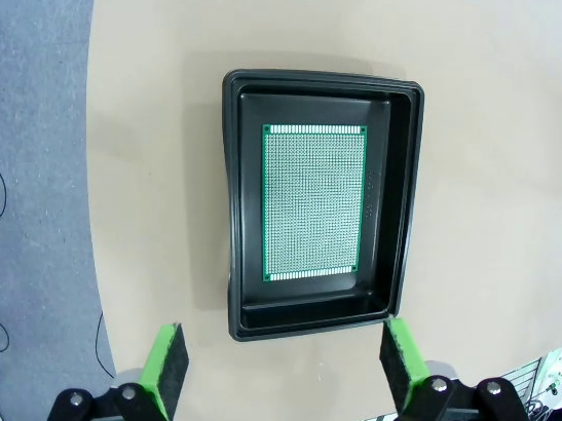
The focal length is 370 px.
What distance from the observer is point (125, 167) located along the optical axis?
0.774ft

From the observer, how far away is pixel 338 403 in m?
0.346

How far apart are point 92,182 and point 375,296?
0.235m

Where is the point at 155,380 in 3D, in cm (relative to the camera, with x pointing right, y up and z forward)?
(-3.6, -4.9, 9.5)

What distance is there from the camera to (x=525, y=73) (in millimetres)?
296

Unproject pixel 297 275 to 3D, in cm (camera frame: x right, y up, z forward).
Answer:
(1.3, -5.1, 28.6)

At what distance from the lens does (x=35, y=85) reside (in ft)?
2.966

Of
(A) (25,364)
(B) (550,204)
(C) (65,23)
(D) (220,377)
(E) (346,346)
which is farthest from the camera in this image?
(A) (25,364)

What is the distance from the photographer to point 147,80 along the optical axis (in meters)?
0.223

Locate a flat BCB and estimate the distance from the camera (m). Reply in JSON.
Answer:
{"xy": [313, 200], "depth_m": 0.272}

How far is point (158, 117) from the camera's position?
0.762 feet

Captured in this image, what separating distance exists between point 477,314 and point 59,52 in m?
1.184

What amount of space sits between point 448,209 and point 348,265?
107 mm

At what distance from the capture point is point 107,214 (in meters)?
0.241

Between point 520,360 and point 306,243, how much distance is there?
1.333ft

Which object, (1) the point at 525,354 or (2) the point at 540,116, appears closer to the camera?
(2) the point at 540,116

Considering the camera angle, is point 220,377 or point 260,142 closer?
point 260,142

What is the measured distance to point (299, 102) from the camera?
0.248 m
